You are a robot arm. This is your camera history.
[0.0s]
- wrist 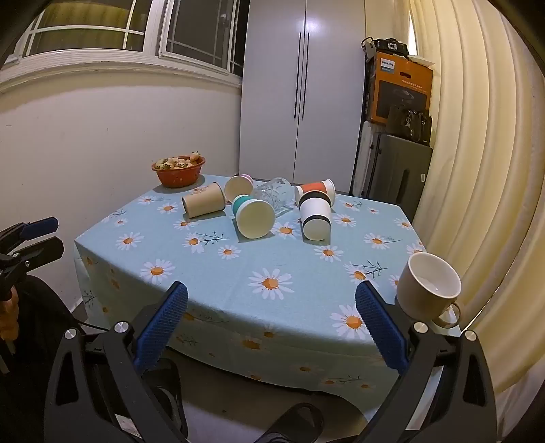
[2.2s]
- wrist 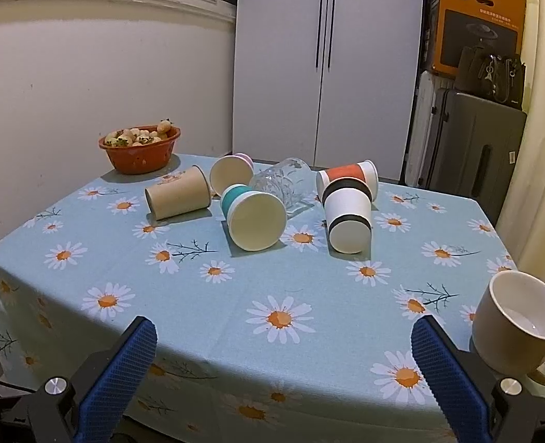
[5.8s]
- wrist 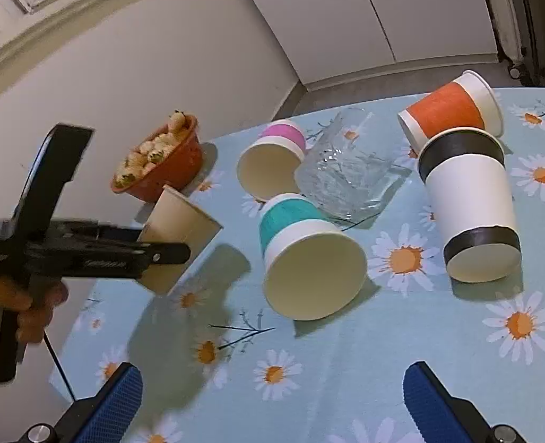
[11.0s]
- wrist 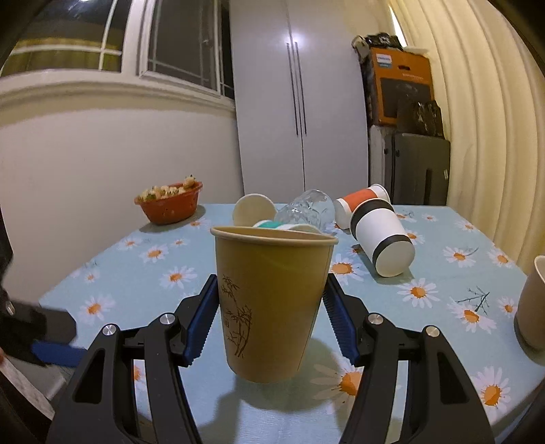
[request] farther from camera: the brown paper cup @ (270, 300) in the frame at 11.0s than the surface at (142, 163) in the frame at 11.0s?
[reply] no
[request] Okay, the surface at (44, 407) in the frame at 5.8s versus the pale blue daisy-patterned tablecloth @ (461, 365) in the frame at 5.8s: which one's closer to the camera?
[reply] the pale blue daisy-patterned tablecloth @ (461, 365) in the frame at 5.8s
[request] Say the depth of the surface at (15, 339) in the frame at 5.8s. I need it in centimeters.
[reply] 18.4 centimetres
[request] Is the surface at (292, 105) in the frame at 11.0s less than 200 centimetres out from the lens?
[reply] yes
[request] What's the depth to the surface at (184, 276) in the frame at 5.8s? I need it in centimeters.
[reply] 36.4 centimetres
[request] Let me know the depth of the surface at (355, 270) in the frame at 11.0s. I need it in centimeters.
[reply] 24.3 centimetres
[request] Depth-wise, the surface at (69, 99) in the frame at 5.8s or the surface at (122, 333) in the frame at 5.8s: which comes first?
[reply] the surface at (122, 333) in the frame at 5.8s
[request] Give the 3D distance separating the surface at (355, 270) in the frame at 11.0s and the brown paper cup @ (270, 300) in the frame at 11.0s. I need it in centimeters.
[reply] 19.0 centimetres
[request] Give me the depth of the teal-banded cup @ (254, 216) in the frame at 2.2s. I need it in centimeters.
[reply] 38.6 centimetres
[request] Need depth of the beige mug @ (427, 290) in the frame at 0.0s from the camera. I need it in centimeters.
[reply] 19.7 centimetres
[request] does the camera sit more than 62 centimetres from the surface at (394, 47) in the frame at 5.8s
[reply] yes
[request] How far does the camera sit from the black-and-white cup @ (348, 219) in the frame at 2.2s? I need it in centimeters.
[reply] 37.9 centimetres
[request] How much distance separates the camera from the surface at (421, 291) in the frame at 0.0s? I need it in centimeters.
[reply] 20.5 centimetres
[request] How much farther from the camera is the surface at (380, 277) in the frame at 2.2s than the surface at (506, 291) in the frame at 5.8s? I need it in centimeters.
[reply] 18.2 centimetres
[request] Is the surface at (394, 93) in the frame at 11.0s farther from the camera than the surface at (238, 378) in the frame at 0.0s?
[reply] yes
